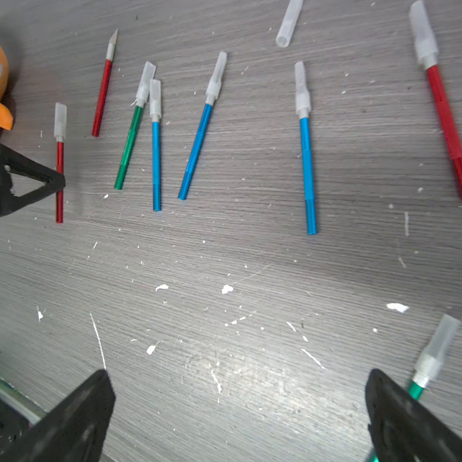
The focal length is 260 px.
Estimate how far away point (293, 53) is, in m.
0.24
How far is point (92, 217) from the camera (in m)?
0.33
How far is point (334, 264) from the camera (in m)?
0.21
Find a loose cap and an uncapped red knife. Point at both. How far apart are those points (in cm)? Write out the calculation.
Loose cap: at (288, 21), depth ≈ 24.0 cm
Uncapped red knife: at (101, 96), depth ≈ 33.9 cm
Offset across the image ≈ 22.8 cm
Depth offset = 33.9 - 24.0 = 9.9 cm
Total distance = √(offset across the image² + depth offset²) = √(22.8² + 9.9²) = 24.9 cm
